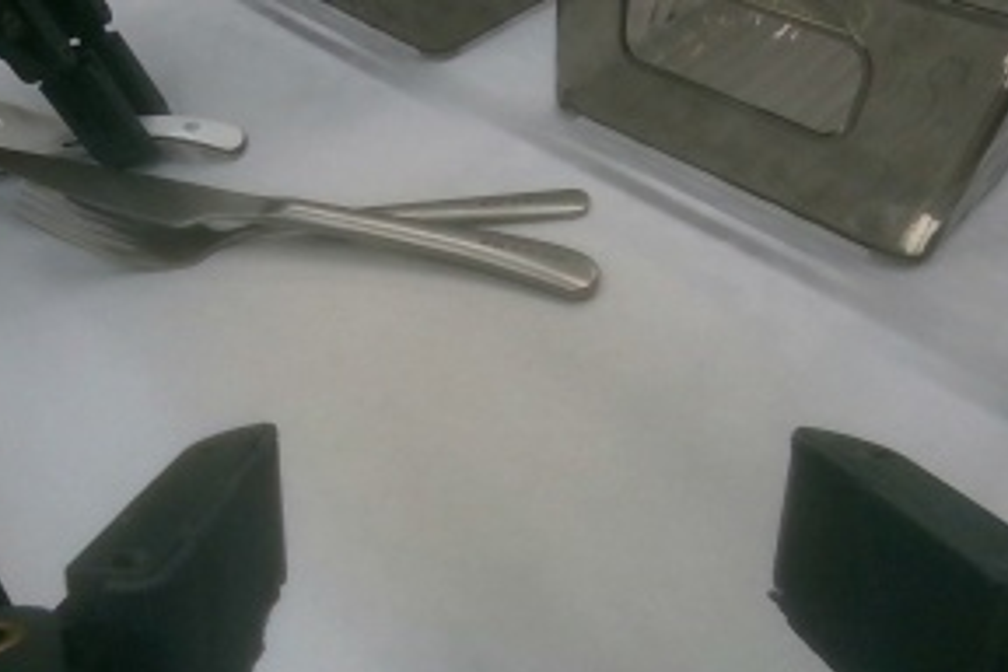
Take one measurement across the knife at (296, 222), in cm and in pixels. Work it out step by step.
Real size: about 21.4 cm
Opposite edges: (4, 169), (597, 277)
Size in pixels = sqrt((597 - 4)^2 + (277 - 169)^2) = 603 px
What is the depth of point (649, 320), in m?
0.232
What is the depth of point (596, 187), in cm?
27.2
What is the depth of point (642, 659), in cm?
17.1
